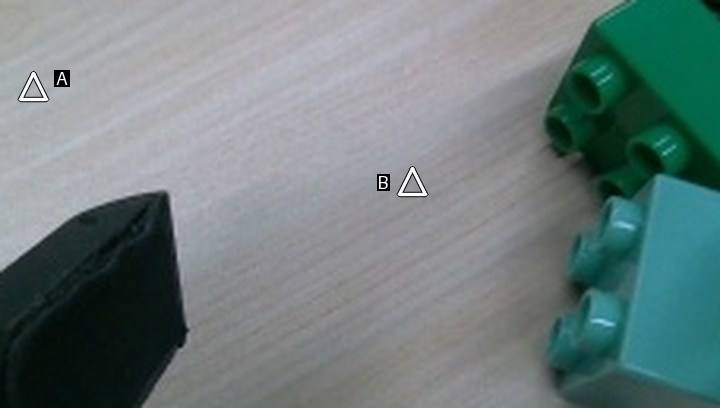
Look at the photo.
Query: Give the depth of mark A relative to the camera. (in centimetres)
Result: 14.4
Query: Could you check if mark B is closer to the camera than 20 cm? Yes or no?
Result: yes
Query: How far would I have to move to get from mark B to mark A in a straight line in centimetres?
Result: 7.9
